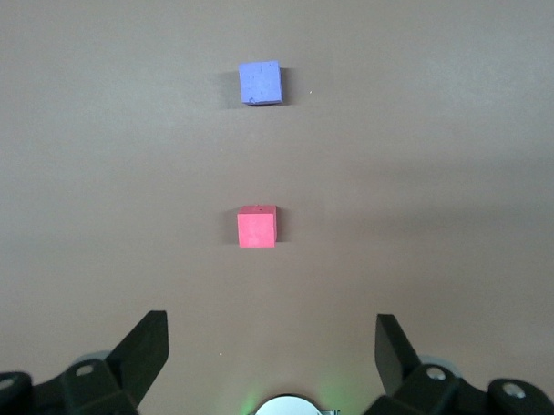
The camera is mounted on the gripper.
The sideways direction that takes the gripper away from the pinkish-red cube located at (256, 227) is right.
The gripper is, relative to the purple-blue cube located at (261, 82) in this image, on the right.
Looking at the image, the purple-blue cube located at (261, 82) is positioned relative to the pinkish-red cube located at (256, 227) in this vertical direction: up.
